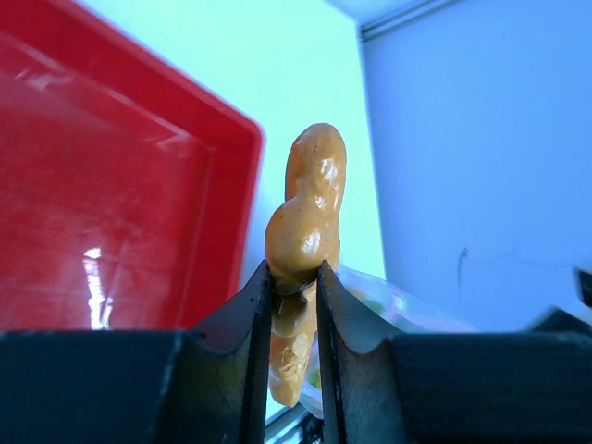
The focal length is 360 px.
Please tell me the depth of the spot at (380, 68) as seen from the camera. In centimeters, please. Its depth is about 85.4cm.
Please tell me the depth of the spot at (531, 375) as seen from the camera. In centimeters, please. Its depth is about 3.2cm.
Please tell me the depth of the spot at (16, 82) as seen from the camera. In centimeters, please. Its depth is about 30.8cm.
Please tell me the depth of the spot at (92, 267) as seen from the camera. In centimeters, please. Its depth is about 34.6cm.
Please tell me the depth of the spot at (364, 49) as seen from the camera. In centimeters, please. Its depth is about 87.0cm.
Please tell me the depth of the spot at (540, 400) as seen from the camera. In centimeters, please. Its depth is about 3.0cm.
